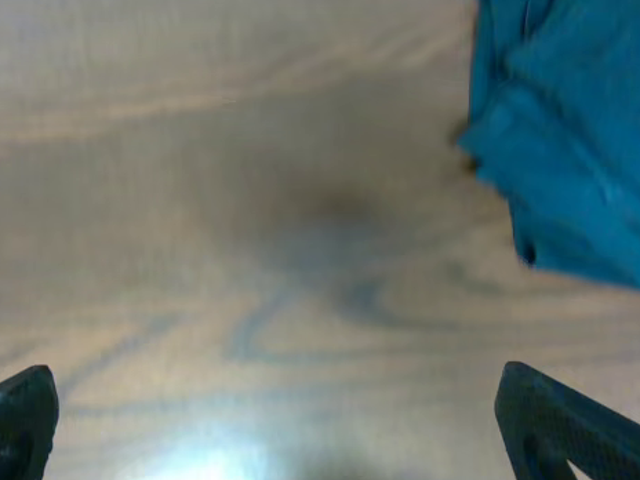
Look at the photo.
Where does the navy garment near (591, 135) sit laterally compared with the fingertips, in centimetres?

Just about 21.5 cm to the right.

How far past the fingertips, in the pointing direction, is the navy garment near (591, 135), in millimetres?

233 mm.

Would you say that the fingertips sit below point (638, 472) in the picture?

No.

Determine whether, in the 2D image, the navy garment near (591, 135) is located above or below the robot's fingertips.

In the 2D image, the navy garment near (591, 135) is above the robot's fingertips.

